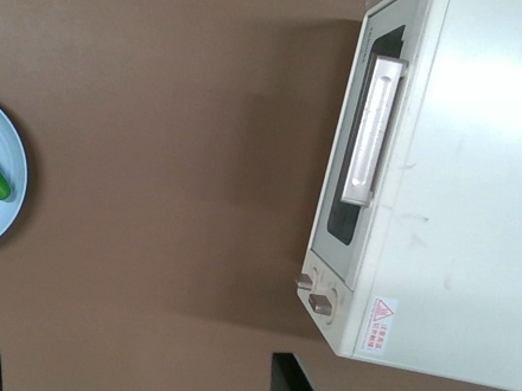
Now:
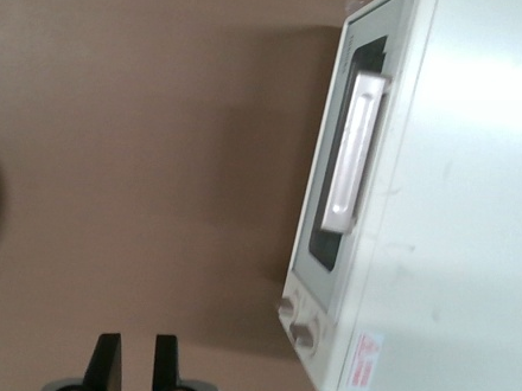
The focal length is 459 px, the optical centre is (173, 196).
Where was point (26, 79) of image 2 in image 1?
[65, 67]
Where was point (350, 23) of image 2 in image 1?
[370, 16]
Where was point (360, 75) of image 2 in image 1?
[379, 59]
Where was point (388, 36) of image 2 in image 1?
[406, 25]
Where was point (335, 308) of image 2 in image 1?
[352, 276]
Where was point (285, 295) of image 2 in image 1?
[304, 272]
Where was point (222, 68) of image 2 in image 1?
[248, 58]
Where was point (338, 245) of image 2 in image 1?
[356, 219]
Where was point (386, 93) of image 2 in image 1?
[403, 76]
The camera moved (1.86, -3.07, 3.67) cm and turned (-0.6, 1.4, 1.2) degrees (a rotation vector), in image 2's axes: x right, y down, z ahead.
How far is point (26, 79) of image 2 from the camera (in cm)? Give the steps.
Match in image 1: (65, 67)
Lens distortion: small
Without the rotation = (65, 67) rotated by (0.6, -1.4, -1.2) degrees = (50, 63)
Disparity in x = 50 − 26 = 24 px
Pixels from centre = 50 − 173 = -123 px
Depth = (focal length × move right − pixels from centre × move ahead) / disparity = (459 × 1.86 − (-123) × 3.67) / 24 = (853.74 − (-451.41)) / 24 = 1305.15 / 24 = 54.4 cm
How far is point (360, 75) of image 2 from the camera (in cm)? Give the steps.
Match in image 1: (379, 59)
Lens distortion: small
Without the rotation = (379, 59) rotated by (0.6, -1.4, -1.2) degrees = (363, 51)
Disparity in y = 51 − 75 = -24 px
Pixels from centre = 51 − 196 = -145 px
Depth = (focal length × move down − pixels from centre × move ahead) / disparity = (459 × (-3.07) − (-145) × 3.67) / (-24) = (-1409.13 − (-532.15)) / (-24) = -876.98 / (-24) = 36.5 cm
